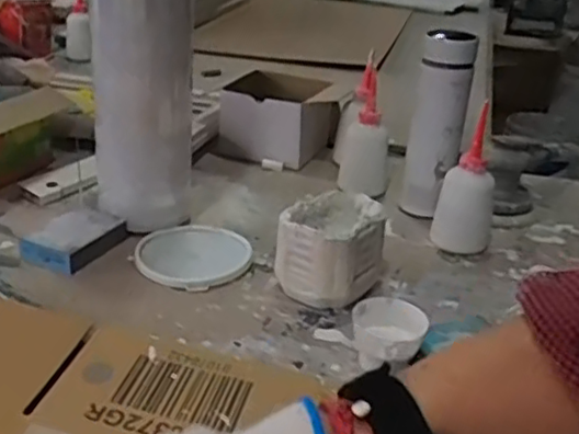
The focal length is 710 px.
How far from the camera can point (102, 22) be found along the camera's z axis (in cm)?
72.1

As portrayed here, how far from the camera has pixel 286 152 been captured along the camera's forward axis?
1006 mm

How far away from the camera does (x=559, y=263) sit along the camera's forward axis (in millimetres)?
840

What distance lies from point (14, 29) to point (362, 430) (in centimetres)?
134.9

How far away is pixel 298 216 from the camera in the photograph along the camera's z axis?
715 mm

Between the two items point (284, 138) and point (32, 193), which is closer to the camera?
point (32, 193)

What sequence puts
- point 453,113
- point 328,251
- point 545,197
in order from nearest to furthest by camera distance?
point 328,251, point 453,113, point 545,197

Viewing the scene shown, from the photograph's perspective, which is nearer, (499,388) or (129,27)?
(499,388)

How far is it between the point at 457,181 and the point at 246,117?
12.66 inches

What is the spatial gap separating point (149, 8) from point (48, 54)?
87.9 centimetres

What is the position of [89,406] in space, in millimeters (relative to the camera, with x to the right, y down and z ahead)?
(-153, 144, 539)

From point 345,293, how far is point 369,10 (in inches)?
66.36

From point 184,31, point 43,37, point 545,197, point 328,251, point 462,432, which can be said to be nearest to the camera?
point 462,432

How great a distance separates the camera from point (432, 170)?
34.21 inches

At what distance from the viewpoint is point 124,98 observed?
29.59 inches

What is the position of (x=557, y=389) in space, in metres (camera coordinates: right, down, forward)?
(0.105, 0.068, 0.287)

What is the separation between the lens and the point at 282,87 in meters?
1.07

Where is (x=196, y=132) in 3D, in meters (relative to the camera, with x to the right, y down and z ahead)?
(-0.141, -0.129, 1.080)

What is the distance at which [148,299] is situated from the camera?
0.70 metres

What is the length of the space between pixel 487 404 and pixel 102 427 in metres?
0.33

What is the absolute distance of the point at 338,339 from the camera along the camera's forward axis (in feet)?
2.19

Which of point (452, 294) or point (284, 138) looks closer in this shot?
point (452, 294)

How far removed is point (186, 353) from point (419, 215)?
414mm
